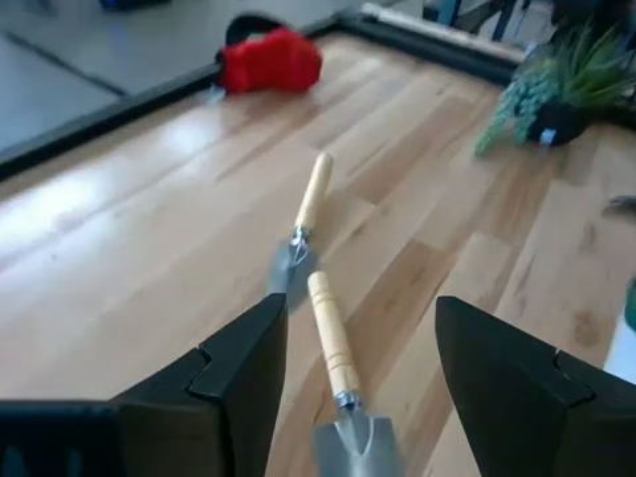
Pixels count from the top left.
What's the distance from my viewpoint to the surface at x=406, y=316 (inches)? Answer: ~12.5 in
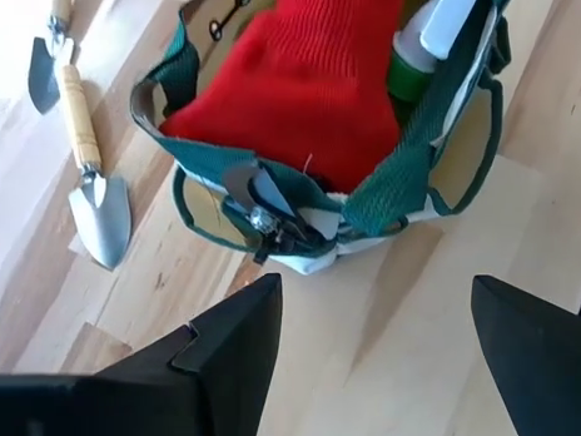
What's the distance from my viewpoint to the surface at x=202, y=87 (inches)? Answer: ~7.6 in
